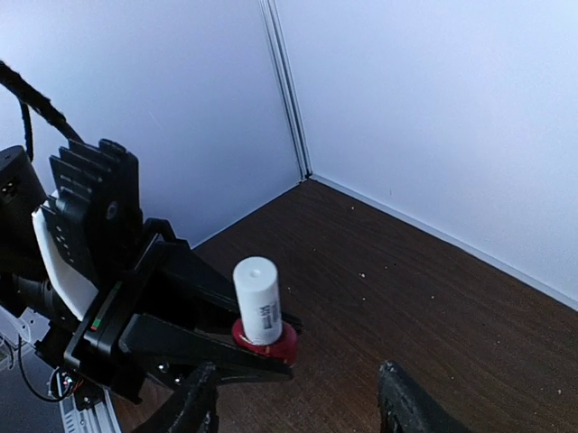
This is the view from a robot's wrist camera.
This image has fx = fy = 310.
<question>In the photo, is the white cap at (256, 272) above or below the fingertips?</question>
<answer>above</answer>
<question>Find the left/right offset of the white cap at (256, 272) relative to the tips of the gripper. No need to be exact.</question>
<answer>left 14 millimeters</answer>
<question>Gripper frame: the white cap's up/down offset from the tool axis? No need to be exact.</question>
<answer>up 28 millimeters</answer>
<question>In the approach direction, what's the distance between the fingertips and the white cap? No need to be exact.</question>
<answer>23 millimeters</answer>
